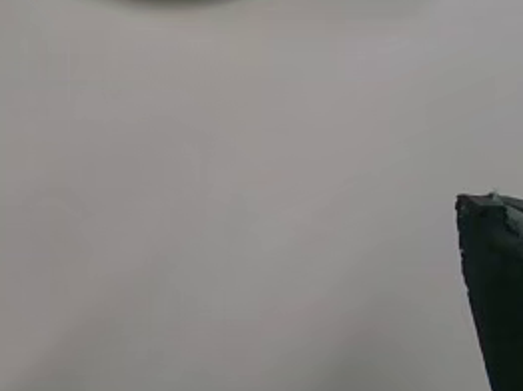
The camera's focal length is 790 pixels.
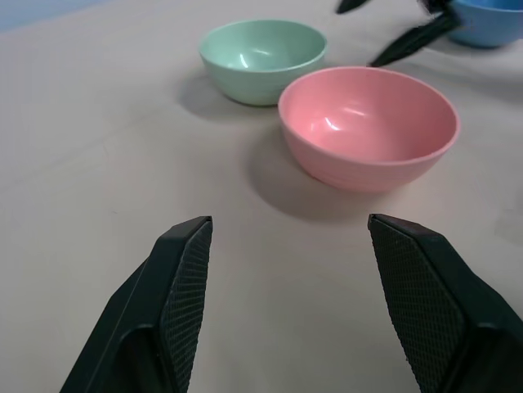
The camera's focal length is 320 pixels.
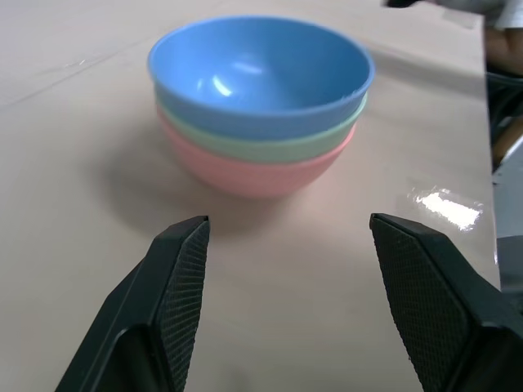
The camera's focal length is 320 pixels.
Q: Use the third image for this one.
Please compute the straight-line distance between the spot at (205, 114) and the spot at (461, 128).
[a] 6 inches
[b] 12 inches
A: b
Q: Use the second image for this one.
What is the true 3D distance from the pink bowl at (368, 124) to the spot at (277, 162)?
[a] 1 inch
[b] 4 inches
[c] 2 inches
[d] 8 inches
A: b
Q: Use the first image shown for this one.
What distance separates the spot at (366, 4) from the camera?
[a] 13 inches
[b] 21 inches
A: a
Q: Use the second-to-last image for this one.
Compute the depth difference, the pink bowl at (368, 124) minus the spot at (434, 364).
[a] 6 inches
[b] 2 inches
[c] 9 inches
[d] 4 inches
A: c
